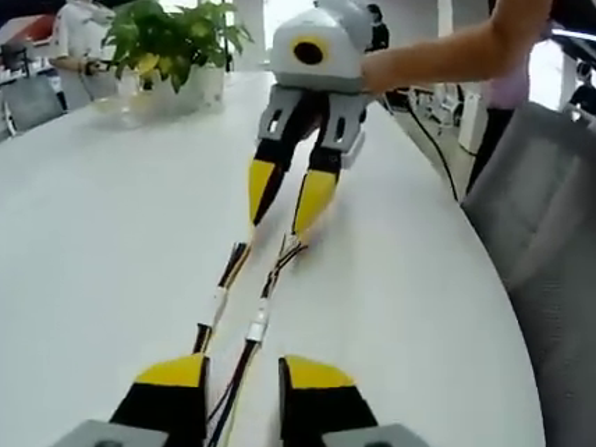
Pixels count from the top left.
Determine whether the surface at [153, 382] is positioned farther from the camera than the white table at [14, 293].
no
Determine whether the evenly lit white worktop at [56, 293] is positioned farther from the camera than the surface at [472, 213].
no
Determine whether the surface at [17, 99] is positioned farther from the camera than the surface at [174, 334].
yes
